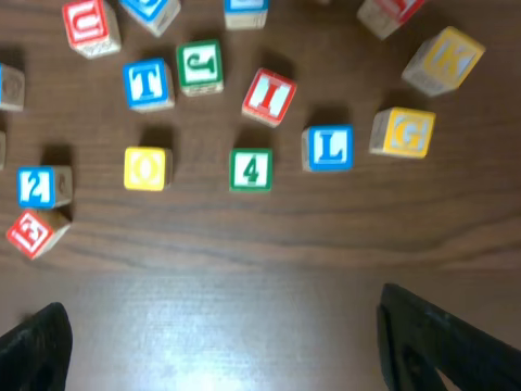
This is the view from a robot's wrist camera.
Pretend the robot grabs the cube at 448,54 and brings it to the yellow block at 144,158. Does the gripper carry it left or right in the frame?
A. left B. right
-> A
For grasp planning: is the width of the yellow block at 144,158 less than 2 centimetres?
A. Yes B. No
-> B
Direction in the image for moving the cube at 448,54 to the yellow block at 144,158? Choose up or down.
A. down B. up
-> A
